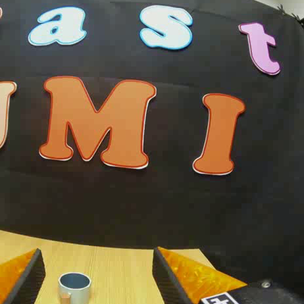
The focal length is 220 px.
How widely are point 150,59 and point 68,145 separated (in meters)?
0.505

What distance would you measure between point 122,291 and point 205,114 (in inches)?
29.05

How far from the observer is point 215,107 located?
0.787 metres

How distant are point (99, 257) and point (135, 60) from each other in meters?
0.864

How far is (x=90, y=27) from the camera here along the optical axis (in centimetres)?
72.9

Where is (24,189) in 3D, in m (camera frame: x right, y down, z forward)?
(-0.522, 0.180, 0.747)

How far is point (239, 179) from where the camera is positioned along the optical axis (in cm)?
82.0

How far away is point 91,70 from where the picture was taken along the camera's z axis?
0.744 metres

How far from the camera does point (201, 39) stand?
771 mm

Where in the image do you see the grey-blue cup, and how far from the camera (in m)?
(74,290), 0.346 m

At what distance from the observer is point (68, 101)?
73.9 centimetres

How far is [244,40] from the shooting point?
0.784 metres

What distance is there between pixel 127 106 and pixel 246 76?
0.541 metres

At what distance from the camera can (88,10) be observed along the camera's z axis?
72.1 cm

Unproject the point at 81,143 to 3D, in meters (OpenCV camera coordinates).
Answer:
(-0.263, -0.036, 0.758)
